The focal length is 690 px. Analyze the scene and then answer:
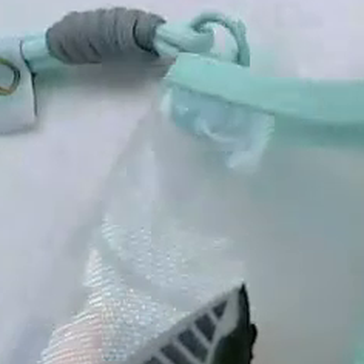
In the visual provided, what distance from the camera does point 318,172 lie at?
0.517 ft

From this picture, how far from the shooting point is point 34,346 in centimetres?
20.8

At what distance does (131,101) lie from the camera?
229 mm

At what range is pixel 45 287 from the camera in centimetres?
21.6

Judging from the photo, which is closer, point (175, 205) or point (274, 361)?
point (274, 361)

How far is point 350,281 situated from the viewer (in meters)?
0.15

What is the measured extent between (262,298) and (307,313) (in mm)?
12

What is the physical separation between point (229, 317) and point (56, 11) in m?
0.17

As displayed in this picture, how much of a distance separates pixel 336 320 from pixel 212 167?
0.05 metres

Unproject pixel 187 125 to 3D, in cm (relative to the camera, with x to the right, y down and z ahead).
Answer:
(0.2, -1.5, 18.9)

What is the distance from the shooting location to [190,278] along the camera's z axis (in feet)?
0.58

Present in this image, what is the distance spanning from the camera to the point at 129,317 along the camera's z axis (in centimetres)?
18.1

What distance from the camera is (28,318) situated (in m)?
0.21

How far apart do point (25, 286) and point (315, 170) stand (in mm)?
104

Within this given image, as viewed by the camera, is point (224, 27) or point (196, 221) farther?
point (224, 27)

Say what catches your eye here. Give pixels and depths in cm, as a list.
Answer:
- pouch (270, 218): 16.8 cm

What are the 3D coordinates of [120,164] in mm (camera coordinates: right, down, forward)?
(-18, -5, 220)

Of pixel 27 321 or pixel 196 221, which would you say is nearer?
pixel 196 221
